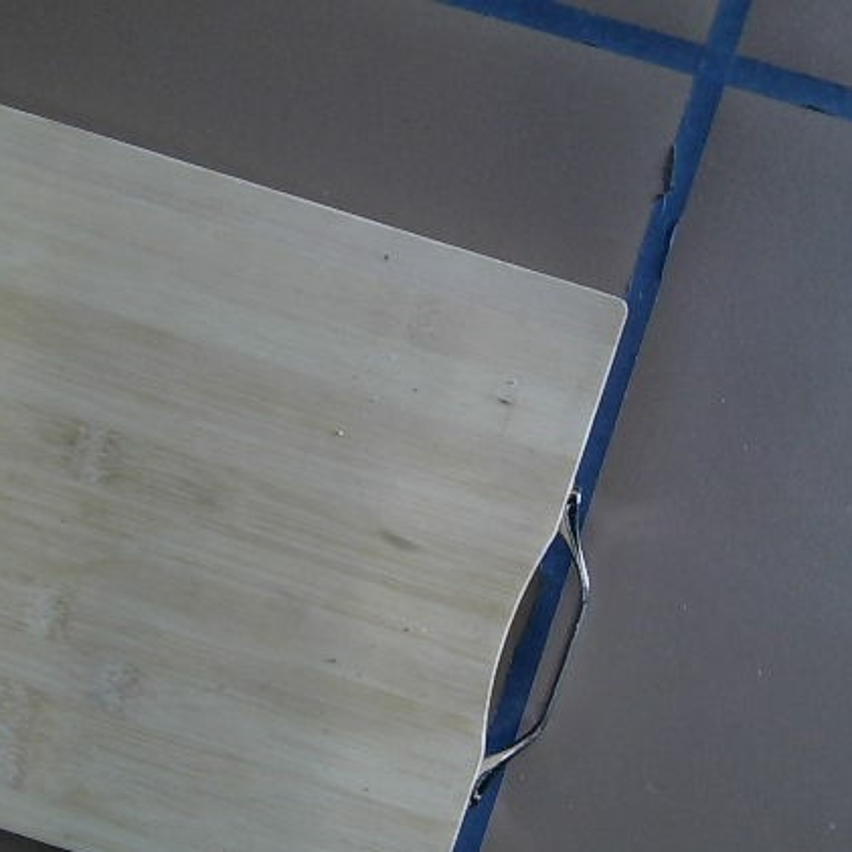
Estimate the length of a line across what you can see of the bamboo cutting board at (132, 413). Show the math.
True size ≈ 24.0 cm
Edges: (3, 826), (208, 172)
Size in pixels = √((208 − 3)² + (826 − 172)²) = 685 px
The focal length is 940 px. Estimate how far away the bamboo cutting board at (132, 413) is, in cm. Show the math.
Depth = focal length × true size / size in pixels = 940 × 24.0 / 685 = 32.9 cm
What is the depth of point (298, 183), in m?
0.322
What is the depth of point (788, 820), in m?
0.335
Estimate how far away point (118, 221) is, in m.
0.316
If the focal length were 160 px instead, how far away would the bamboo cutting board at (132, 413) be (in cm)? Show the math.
Depth = focal length × true size / size in pixels = 160 × 24.0 / 685 = 5.6 cm
